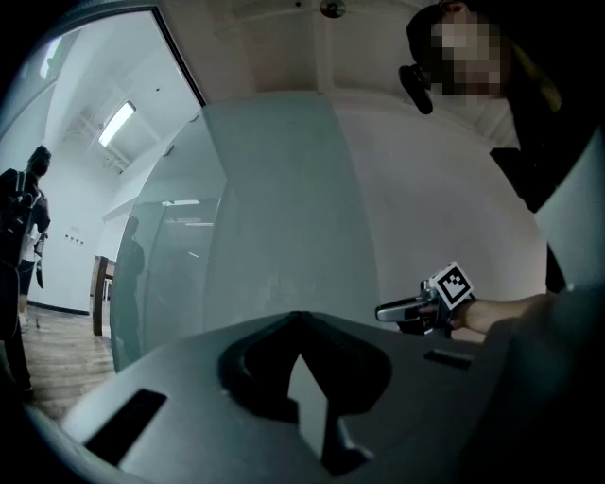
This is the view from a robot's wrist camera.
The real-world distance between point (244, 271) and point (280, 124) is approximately 65.1 centimetres.
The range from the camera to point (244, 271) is 35.1 centimetres.
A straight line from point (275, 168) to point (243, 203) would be 16.8 centimetres long.
